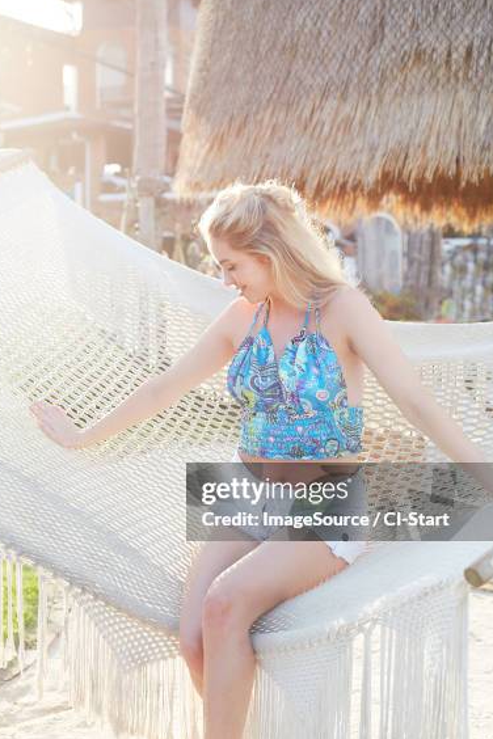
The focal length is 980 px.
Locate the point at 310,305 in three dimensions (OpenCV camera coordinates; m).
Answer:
(0.10, -0.10, 1.61)

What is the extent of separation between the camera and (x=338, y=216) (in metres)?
4.19

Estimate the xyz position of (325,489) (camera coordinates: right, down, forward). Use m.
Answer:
(0.13, 0.20, 1.59)

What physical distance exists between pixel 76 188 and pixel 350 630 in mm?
9536

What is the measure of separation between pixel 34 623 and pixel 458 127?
2.06m

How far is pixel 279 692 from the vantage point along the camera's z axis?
136cm

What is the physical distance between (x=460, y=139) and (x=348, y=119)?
0.40 m

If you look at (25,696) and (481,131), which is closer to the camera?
(25,696)

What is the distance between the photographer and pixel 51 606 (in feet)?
8.51

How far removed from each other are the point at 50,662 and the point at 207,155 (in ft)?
6.86

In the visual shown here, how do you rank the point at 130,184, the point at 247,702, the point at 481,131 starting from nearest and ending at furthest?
the point at 247,702
the point at 481,131
the point at 130,184

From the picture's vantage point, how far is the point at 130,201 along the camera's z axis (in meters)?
5.30

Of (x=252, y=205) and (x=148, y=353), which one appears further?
(x=148, y=353)

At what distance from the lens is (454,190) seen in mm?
4408

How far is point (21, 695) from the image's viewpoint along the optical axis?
2.08 meters

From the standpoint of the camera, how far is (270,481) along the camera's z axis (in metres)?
1.61

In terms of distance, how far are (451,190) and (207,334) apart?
116 inches

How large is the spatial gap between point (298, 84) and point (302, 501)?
229 centimetres

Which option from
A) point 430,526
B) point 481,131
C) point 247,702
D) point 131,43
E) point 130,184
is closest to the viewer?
point 247,702

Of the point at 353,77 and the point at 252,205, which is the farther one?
the point at 353,77

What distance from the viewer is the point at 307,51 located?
11.5 ft

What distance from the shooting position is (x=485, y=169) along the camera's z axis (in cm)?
329

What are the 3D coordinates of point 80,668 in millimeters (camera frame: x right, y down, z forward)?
(-263, 475, 1550)
